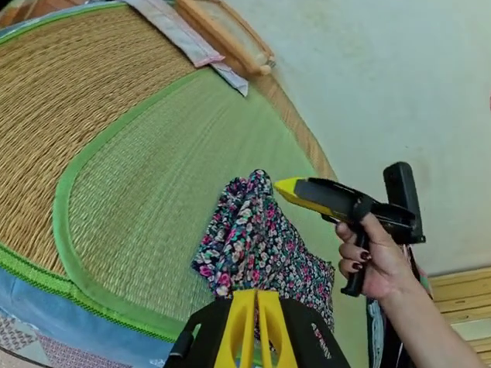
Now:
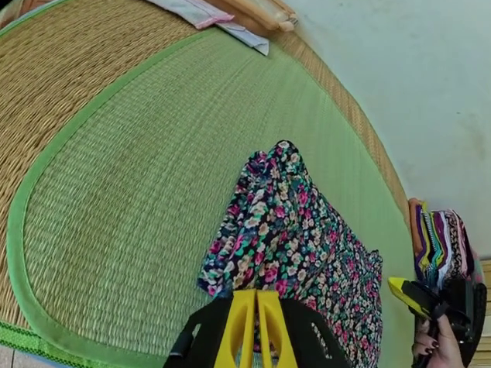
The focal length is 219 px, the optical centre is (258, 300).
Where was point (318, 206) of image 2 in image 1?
[280, 221]
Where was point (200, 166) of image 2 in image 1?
[194, 182]
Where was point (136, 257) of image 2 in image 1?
[150, 239]
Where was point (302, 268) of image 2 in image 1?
[268, 264]
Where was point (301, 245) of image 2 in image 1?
[267, 247]
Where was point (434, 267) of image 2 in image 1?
hidden
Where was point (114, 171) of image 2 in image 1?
[138, 175]
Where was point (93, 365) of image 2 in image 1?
[110, 314]
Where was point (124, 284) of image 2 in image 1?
[140, 256]
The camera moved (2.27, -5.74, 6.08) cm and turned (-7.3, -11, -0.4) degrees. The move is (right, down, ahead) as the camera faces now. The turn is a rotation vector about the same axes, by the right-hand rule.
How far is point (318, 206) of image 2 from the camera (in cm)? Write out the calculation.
In image 1: (280, 221)
Lens distortion: too large to triangulate
Depth: about 26.1 cm
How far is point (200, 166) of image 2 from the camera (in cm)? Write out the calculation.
In image 1: (194, 182)
Lens distortion: too large to triangulate
Depth: about 19.0 cm
